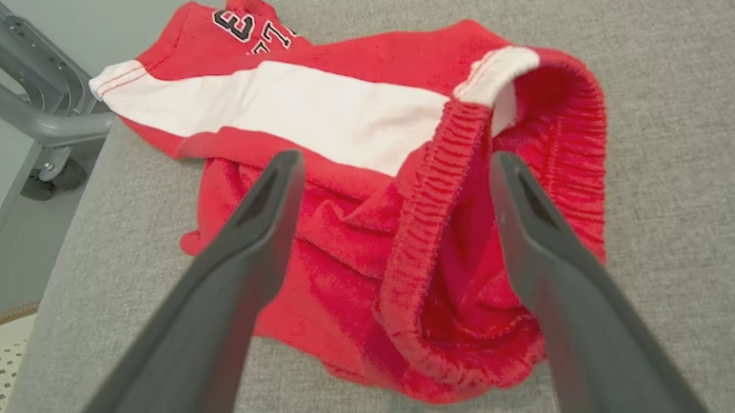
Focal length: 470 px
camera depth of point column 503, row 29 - 226 millimeters
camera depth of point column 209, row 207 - 187 millimeters
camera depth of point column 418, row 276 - 122 millimeters
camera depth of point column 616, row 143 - 181 millimeters
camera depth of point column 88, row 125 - 800 millimeters
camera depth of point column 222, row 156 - 186 millimeters
